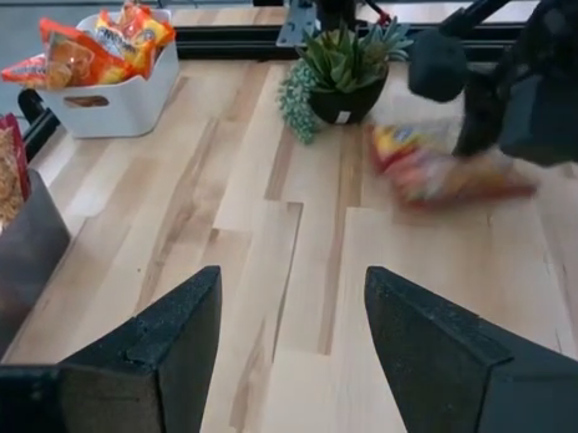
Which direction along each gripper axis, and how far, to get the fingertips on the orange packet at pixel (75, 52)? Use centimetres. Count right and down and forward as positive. [-21.2, -7.1, 37.7]
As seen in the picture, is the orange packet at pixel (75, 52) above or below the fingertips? above
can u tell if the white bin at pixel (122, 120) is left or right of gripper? left
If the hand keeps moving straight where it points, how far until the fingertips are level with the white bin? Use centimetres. 41.2
